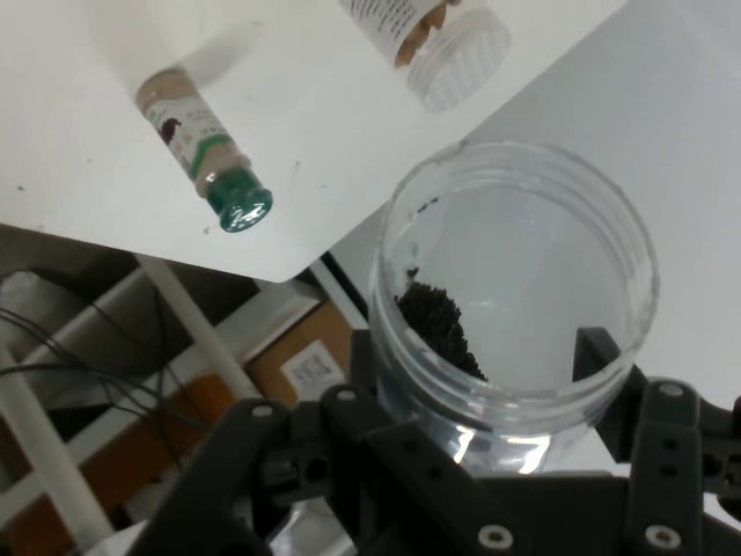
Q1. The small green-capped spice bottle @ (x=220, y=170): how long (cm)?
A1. 11 centimeters.

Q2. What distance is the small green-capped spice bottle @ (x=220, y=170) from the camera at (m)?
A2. 0.42 meters.

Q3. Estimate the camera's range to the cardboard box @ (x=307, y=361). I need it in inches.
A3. 55 inches.

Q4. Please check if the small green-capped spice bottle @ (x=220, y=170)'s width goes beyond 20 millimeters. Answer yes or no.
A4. Yes.

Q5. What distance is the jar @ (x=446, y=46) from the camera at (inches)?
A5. 15 inches.

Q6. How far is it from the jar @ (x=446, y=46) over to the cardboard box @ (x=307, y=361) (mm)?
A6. 1064 millimeters.

